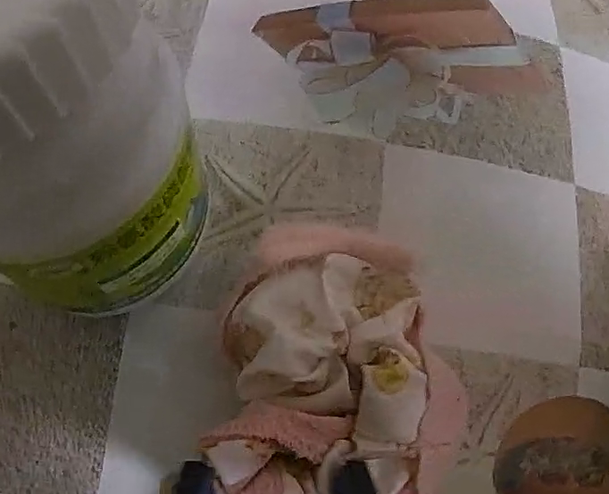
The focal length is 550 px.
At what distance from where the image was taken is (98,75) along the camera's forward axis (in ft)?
0.234

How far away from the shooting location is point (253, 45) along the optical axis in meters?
0.179

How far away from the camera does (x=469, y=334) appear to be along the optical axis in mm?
149

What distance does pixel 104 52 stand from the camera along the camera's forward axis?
70mm

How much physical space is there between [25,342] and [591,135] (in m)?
0.198

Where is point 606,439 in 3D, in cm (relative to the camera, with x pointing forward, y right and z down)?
(14.0, 9.3, 5.4)

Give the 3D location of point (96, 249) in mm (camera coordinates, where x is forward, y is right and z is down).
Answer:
(97, -39, 0)

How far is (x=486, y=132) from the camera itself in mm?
172

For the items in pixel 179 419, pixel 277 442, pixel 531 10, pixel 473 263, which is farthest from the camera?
pixel 531 10

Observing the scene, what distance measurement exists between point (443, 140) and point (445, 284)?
0.048 m

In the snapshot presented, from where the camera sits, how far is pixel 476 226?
0.526 ft

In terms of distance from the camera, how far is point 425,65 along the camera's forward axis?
0.181 meters

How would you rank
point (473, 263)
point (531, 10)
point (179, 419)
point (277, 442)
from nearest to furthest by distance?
1. point (277, 442)
2. point (179, 419)
3. point (473, 263)
4. point (531, 10)

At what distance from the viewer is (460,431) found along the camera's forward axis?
0.128 m

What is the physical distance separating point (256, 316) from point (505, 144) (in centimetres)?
10.4

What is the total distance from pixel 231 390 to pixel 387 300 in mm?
48

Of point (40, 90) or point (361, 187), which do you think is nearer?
point (40, 90)

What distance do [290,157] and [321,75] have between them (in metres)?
0.034

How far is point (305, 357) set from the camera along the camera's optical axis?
0.117 meters

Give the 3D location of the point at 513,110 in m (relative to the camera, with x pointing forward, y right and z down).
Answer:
(0.177, 0.072, -0.049)

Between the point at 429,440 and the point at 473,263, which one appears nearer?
the point at 429,440

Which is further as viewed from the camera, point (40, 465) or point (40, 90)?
point (40, 465)

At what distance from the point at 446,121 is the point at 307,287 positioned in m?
0.084
